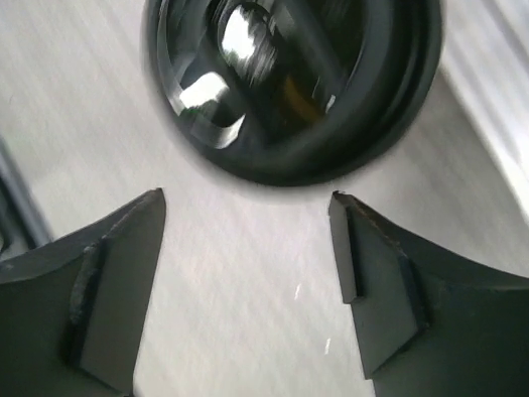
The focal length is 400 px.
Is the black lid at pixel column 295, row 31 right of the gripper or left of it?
right
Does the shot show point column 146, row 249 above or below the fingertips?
below
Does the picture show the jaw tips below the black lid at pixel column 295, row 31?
yes
